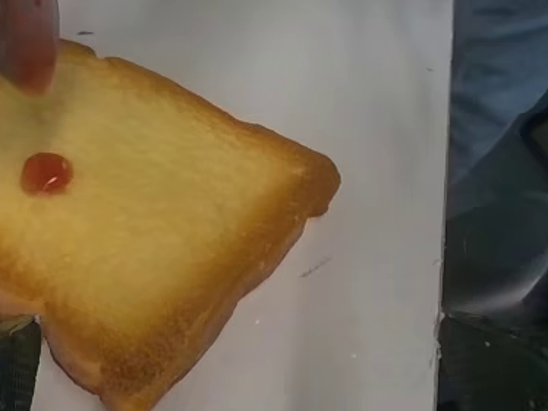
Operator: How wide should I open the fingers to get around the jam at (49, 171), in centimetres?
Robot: 1.6 cm
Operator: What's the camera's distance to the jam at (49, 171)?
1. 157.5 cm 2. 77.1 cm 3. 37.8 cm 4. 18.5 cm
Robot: 4. 18.5 cm
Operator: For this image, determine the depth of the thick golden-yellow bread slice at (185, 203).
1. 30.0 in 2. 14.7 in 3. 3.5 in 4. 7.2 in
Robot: 4. 7.2 in
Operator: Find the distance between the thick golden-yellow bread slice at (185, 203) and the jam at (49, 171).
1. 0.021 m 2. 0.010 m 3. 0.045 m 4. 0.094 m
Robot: 3. 0.045 m
